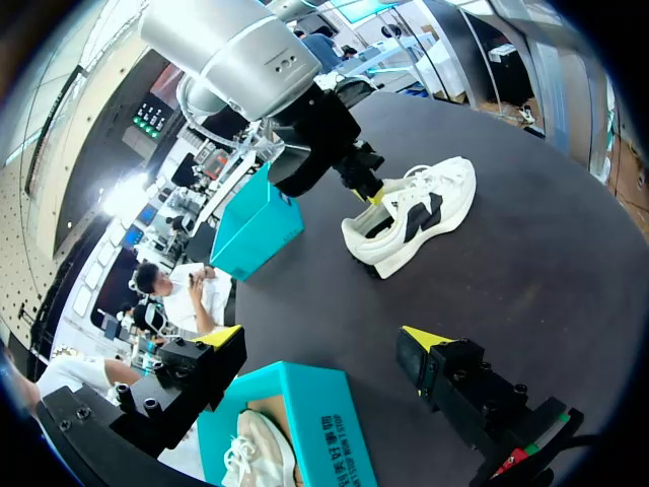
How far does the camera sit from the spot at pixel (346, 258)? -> 46.3cm
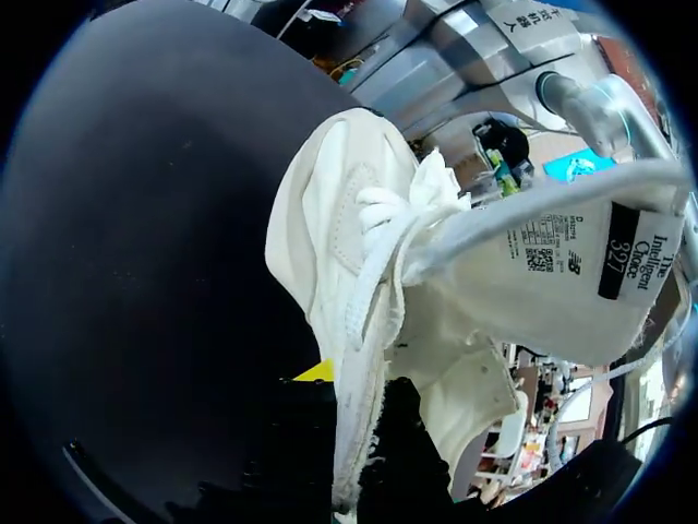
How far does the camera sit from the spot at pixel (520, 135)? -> 145.1cm
